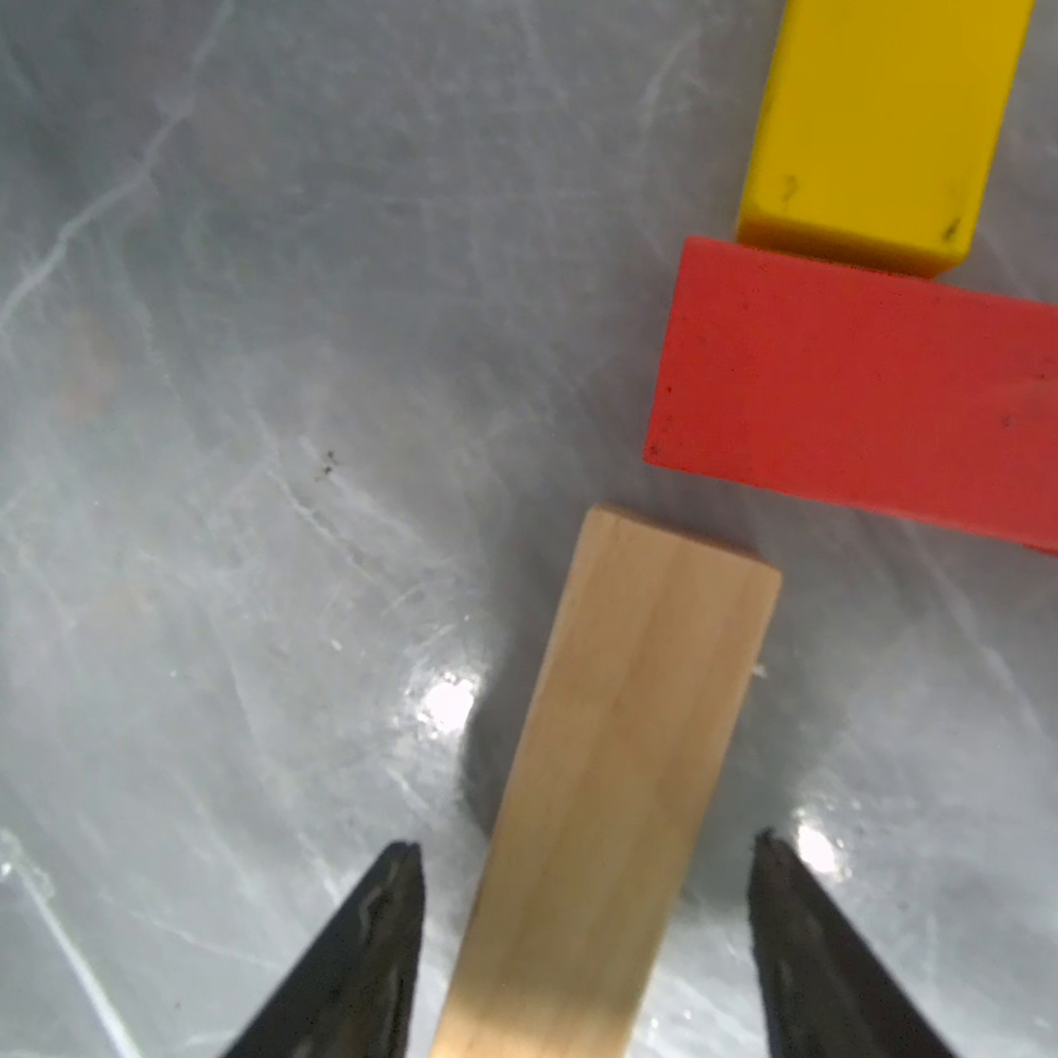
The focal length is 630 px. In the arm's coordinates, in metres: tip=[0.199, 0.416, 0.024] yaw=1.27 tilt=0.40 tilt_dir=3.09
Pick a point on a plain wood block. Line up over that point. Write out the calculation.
Plain wood block: at (668, 602)
Spot straight below the gripper: (561, 880)
Gap right in the image: about 0.015 m
Gap up in the image: about 0.040 m
Image right, in the arm's axes = (cos(yaw), sin(yaw)) = (cos(1.27), sin(1.27)) = (0.296, 0.955)
Image up, in the arm's axes = (-sin(yaw), cos(yaw)) = (-0.955, 0.296)
Move = gap right * image right + gap up * image up = 0.015 * (0.296, 0.955) + 0.040 * (-0.955, 0.296) = (-0.034, 0.026) m
Target = tip + move = (0.199, 0.416) + (-0.034, 0.026) = (0.165, 0.442) m
Length of the move = sqrt((-0.034)^2 + 0.026^2) = 0.043 m
Lined up already (within 0.02 m)? 0.043 >= 0.02, so no
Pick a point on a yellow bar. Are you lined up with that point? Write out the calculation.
Yellow bar: at (901, 39)
Spot straight below the gripper: (561, 880)
Gap right in the image: about 0.042 m
Gap up in the image: about 0.109 m
Image right, in the arm's axes = (cos(yaw), sin(yaw)) = (cos(1.27), sin(1.27)) = (0.296, 0.955)
Image up, in the arm's axes = (-sin(yaw), cos(yaw)) = (-0.955, 0.296)
Move = gap right * image right + gap up * image up = 0.042 * (0.296, 0.955) + 0.109 * (-0.955, 0.296) = (-0.092, 0.072) m
Target = tip + move = (0.199, 0.416) + (-0.092, 0.072) = (0.107, 0.488) m
Length of the move = sqrt((-0.092)^2 + 0.072^2) = 0.117 m
Lined up (within 0.02 m)? 0.117 >= 0.02, so no
